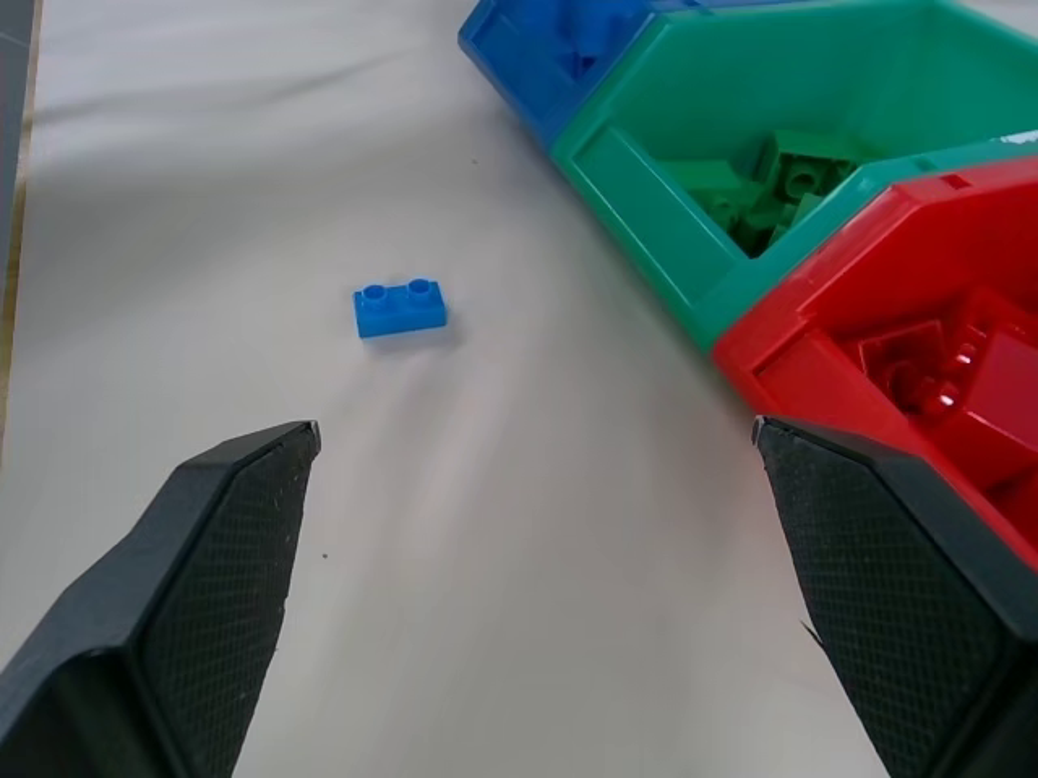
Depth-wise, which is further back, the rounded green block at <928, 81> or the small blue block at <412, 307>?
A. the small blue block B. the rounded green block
B
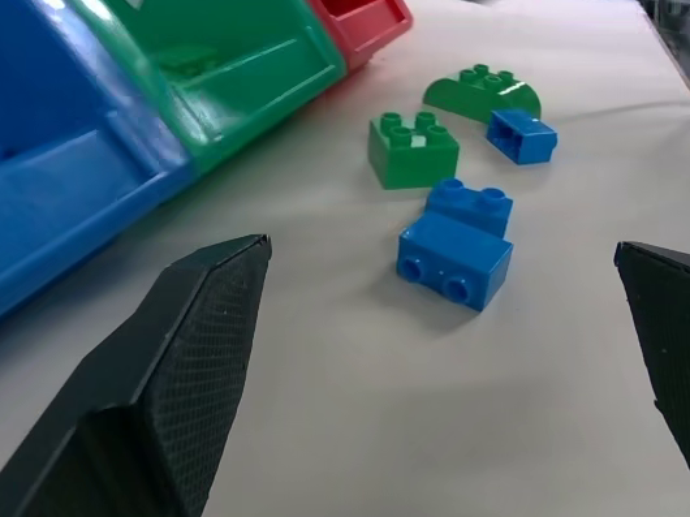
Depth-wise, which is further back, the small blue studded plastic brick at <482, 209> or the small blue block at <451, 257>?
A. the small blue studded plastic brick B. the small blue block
A
